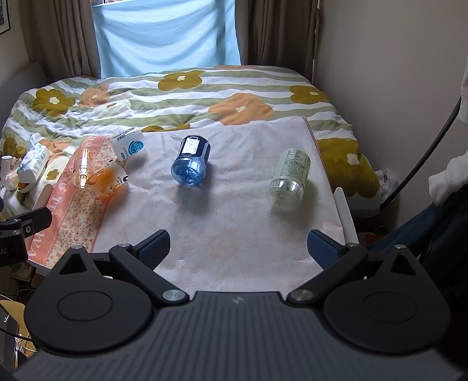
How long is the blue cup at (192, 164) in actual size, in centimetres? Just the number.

10.0

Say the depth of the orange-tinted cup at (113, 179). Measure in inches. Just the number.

14.7

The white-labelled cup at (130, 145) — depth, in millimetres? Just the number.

442

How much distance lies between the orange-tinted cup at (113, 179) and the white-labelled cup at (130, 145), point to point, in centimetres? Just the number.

10.2

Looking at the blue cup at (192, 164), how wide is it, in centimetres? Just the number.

5.6

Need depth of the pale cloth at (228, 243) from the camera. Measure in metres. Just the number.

0.337

